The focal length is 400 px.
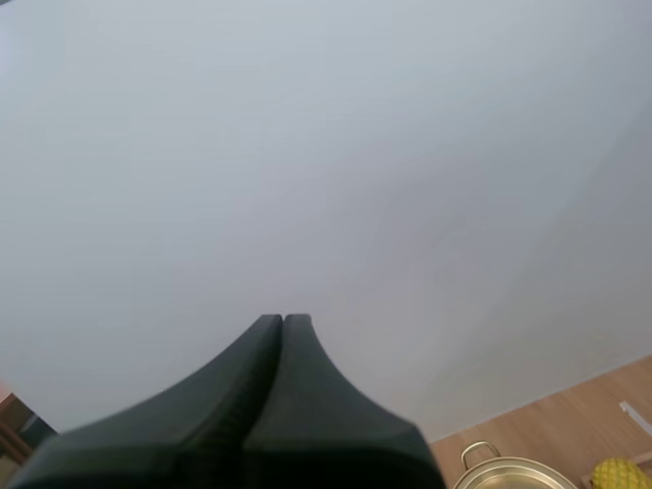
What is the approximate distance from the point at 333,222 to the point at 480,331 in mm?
284

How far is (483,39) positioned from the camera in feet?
1.395

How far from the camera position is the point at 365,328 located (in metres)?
0.564

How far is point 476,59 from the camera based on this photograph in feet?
1.421

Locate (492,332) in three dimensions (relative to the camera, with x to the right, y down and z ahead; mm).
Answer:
(238, 133, 590)

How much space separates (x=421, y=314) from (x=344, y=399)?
51.3 centimetres

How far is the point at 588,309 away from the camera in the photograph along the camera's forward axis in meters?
0.593

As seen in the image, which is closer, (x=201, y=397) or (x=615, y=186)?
(x=201, y=397)

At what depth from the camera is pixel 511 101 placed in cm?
45.6

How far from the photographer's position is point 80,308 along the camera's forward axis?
510 millimetres

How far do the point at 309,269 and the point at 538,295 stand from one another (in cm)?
33.7

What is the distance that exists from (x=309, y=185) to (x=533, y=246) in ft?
1.040

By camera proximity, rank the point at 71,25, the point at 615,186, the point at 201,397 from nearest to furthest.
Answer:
the point at 201,397 → the point at 71,25 → the point at 615,186

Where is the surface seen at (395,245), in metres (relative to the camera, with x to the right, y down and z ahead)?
(0.081, 0.002, 0.517)

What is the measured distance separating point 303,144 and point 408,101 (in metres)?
0.128

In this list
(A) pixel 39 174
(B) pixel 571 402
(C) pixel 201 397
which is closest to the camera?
(C) pixel 201 397

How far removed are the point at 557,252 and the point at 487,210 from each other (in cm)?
13.1

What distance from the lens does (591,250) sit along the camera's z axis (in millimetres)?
551

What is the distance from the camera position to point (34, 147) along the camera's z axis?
0.426 metres

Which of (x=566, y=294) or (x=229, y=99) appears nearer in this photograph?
(x=229, y=99)

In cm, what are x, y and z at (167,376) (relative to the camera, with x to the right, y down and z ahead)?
(-23.8, 19.1, 56.7)

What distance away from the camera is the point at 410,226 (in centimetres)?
50.9

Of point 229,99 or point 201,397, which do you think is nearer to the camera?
point 201,397
